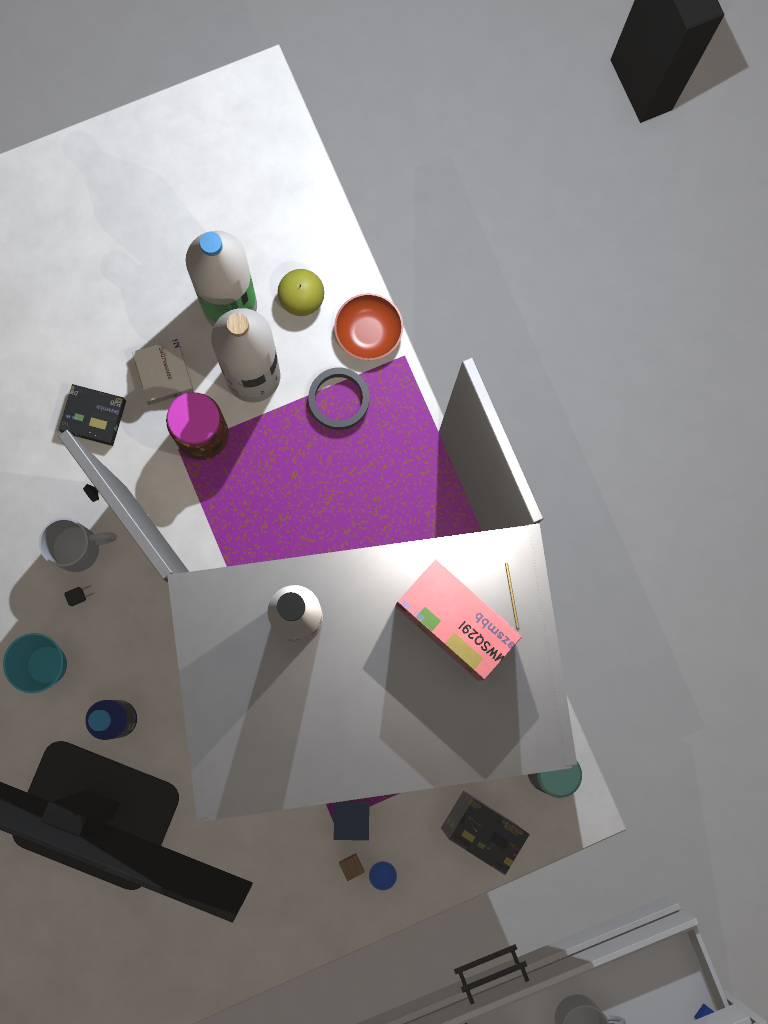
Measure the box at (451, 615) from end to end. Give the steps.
Real size ≈ 13.6 cm
Edge pixels: (414, 582), (501, 660)
Size in the image = √((501 − 414)² + (660 − 582)²) = 117 px
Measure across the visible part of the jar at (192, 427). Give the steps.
Real size ≈ 8.0 cm
Edge pixels: (173, 438), (221, 413)
Size in the image = √((221 − 173)² + (438 − 413)²) = 54 px
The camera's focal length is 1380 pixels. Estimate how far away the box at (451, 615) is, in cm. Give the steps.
Depth = focal length × real size ÷ size in the image = 1380 × 13.6 ÷ 117 = 160.4 cm
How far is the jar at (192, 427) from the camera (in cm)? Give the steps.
Depth = focal length × real size ÷ size in the image = 1380 × 8.0 ÷ 54 = 204.4 cm
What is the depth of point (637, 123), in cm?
326.0
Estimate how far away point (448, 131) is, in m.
3.246
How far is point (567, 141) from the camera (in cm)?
325.0
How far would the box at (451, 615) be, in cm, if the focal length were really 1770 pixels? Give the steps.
Depth = focal length × real size ÷ size in the image = 1770 × 13.6 ÷ 117 = 205.7 cm
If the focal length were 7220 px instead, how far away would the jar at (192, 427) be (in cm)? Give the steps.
Depth = focal length × real size ÷ size in the image = 7220 × 8.0 ÷ 54 = 1069.6 cm
